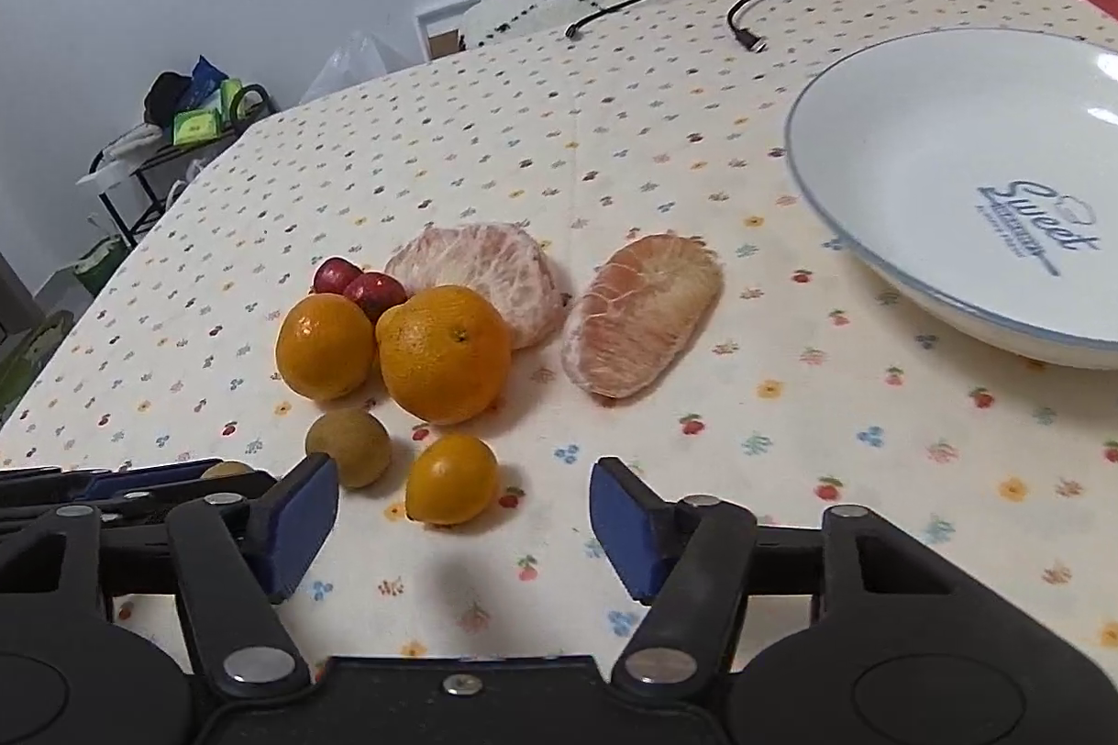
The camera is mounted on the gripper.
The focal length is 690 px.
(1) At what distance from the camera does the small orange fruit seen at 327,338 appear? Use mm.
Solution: 235 mm.
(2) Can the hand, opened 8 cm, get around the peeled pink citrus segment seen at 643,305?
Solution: Yes.
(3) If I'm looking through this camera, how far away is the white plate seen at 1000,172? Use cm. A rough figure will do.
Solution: 20 cm.
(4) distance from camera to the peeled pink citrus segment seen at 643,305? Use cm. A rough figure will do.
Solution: 21 cm.
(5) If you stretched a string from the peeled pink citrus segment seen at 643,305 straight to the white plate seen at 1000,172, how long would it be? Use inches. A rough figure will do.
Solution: 6 in.
